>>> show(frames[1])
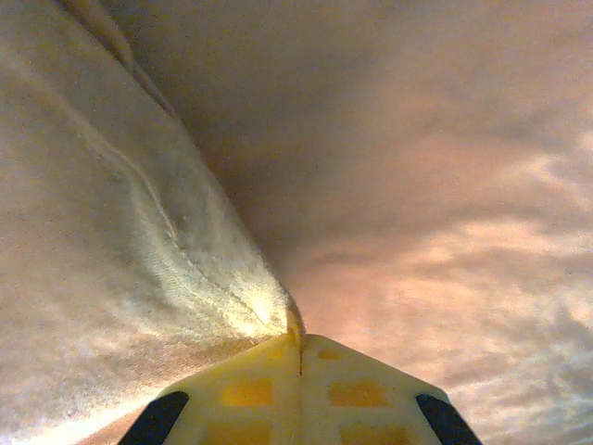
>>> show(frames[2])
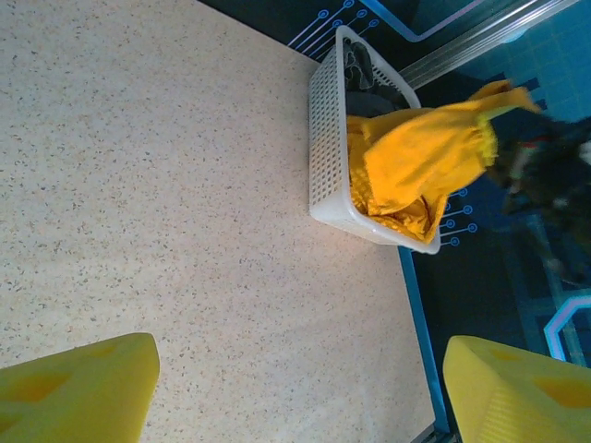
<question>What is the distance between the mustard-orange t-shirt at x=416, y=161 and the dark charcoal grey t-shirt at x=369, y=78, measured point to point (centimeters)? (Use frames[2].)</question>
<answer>23 cm</answer>
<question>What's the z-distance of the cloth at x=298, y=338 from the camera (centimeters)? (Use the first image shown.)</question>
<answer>9 cm</answer>
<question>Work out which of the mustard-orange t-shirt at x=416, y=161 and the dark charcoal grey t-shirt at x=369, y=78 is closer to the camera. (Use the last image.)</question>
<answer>the mustard-orange t-shirt</answer>
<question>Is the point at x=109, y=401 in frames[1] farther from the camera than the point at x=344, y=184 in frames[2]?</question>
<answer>no</answer>
